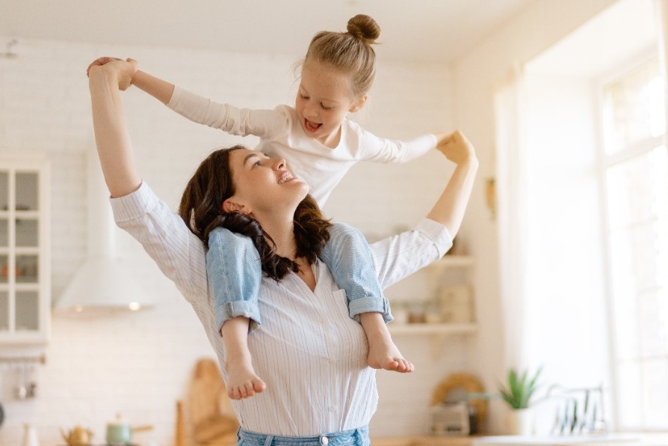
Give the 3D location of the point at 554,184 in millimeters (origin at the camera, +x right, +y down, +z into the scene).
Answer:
(1300, -227, 5966)

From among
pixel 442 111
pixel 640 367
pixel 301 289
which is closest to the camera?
pixel 301 289

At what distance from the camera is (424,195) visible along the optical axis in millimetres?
6753

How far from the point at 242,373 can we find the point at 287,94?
4.91 m

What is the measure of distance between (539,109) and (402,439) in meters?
2.10

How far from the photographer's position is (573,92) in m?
6.06

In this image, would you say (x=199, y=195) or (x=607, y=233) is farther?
(x=607, y=233)

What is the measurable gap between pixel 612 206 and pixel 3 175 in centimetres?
351

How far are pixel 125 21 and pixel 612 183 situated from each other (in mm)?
3007

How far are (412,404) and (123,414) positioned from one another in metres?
1.82

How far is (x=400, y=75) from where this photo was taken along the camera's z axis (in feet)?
22.4

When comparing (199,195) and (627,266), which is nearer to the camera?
(199,195)

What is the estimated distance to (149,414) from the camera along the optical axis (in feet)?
19.8

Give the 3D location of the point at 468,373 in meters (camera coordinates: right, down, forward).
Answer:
(0.87, 0.98, 6.57)

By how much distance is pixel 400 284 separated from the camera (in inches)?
259

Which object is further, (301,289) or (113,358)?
(113,358)

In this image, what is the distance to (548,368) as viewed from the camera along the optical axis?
5.80 metres

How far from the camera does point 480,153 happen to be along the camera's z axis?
6.45m

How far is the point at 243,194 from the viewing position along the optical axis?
1.86m

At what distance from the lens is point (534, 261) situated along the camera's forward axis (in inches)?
227

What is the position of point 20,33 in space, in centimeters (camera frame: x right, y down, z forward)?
(-189, -114, 616)

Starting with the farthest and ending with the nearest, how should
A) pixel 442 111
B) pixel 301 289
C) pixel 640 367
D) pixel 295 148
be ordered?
pixel 442 111
pixel 640 367
pixel 295 148
pixel 301 289

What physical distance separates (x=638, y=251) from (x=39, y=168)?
3.42m
